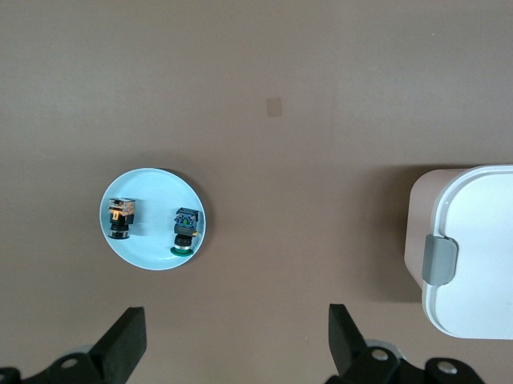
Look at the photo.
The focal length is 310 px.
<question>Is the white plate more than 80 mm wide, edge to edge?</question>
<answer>Yes</answer>
